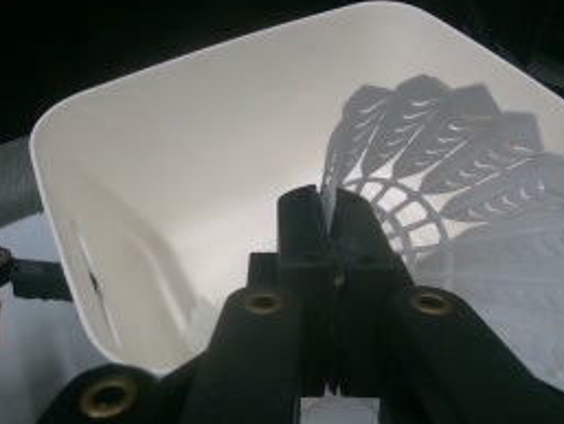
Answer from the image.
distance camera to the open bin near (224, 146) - 35.0 cm.
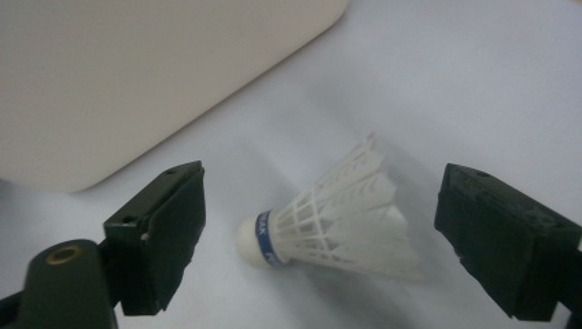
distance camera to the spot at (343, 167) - 12.1 cm.
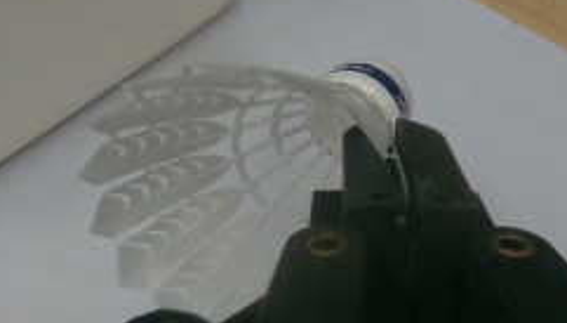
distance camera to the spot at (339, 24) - 33.2 cm.
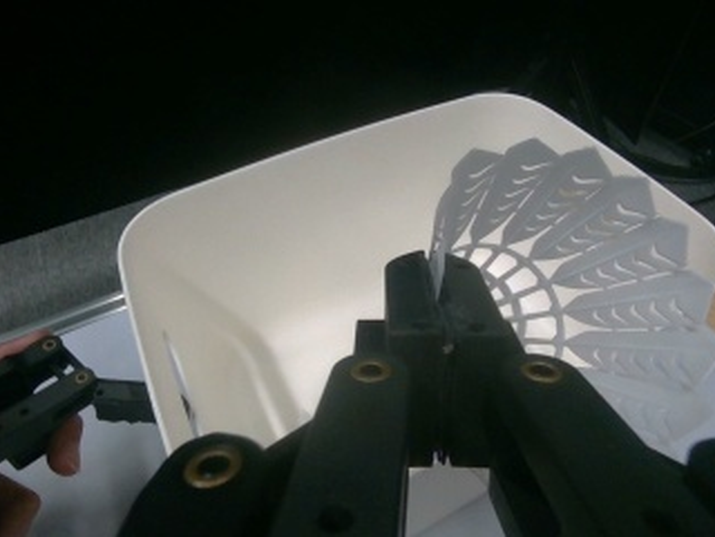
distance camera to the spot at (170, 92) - 114.0 cm.
